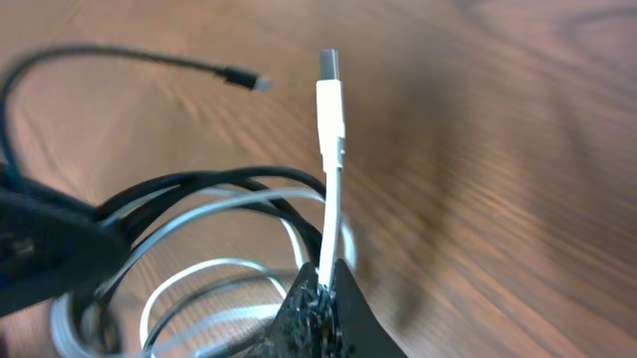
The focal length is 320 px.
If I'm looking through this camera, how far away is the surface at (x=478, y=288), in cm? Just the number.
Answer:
23
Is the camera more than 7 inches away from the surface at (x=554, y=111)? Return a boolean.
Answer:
true
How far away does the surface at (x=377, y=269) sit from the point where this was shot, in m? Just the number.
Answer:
0.26
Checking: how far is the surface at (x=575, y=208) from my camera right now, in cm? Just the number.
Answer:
22
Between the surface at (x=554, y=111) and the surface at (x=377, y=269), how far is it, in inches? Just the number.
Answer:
7
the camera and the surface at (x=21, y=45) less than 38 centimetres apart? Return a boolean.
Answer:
false
